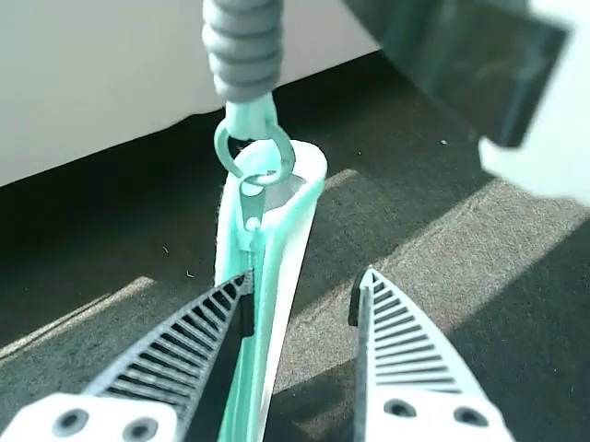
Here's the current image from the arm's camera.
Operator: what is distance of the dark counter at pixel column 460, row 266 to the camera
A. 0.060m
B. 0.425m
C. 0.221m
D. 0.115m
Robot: B. 0.425m
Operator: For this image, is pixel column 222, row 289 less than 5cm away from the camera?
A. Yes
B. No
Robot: B. No
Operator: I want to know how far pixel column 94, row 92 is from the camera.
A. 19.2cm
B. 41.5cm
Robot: B. 41.5cm
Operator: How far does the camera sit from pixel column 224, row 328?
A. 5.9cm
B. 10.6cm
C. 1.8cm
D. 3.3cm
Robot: B. 10.6cm
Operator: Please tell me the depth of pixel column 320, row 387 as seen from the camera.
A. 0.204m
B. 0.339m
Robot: B. 0.339m
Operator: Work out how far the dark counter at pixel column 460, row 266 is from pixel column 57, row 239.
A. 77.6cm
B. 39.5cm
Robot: B. 39.5cm
